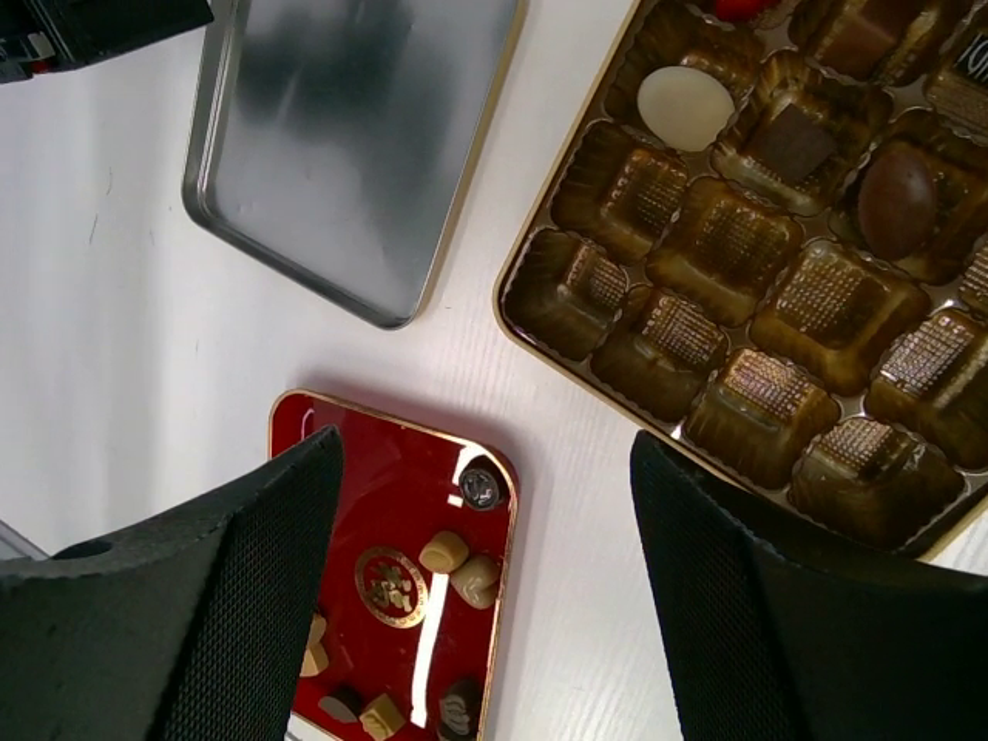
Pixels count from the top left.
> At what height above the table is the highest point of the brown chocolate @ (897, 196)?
4.5 cm
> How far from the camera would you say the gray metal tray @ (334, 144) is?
32.8 cm
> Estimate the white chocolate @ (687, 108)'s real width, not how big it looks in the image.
3.2 cm
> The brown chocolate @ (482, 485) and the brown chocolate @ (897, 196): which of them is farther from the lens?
the brown chocolate @ (482, 485)
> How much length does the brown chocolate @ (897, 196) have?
3.6 cm
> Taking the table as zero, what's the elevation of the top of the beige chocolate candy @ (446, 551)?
1.7 cm
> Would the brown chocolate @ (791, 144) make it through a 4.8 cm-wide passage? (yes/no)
yes
